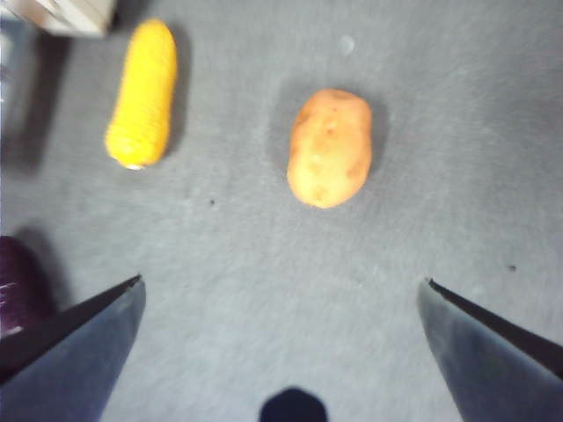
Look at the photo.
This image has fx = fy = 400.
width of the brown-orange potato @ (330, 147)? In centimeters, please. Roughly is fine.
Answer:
Around 6 cm
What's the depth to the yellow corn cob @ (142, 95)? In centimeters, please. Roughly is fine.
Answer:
Around 33 cm
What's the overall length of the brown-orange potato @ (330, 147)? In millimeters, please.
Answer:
Around 90 mm
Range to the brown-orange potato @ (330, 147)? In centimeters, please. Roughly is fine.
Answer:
Around 28 cm
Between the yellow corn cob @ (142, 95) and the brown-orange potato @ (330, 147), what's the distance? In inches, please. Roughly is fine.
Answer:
Around 7 in
